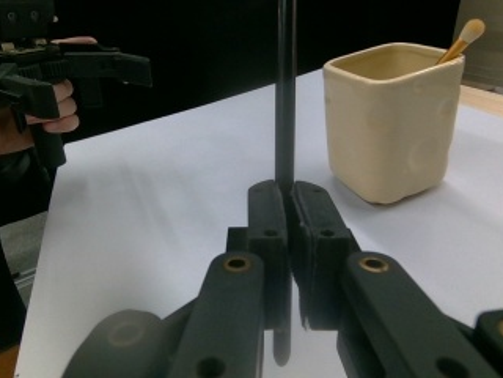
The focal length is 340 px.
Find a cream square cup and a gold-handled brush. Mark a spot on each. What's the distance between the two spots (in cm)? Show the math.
Cream square cup: pixel (392, 120), depth ≈ 24.1 cm
Gold-handled brush: pixel (461, 41), depth ≈ 23.7 cm
Gap in the image plane ≈ 7.2 cm
Depth gap = 24.1 − 23.7 = 0.4 cm
Straight-line distance = √(gap in the image plane² + depth gap²) = √(7.2² + 0.4²) = 7.2 cm
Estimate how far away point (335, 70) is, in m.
0.265
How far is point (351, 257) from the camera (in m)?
0.073
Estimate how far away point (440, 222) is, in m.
0.262
